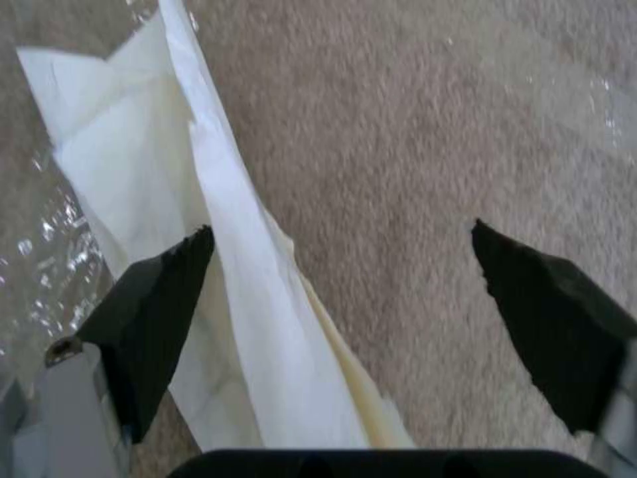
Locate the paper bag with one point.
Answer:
(219, 265)

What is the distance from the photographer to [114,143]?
5.15 inches

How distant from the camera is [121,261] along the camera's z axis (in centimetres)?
12.9
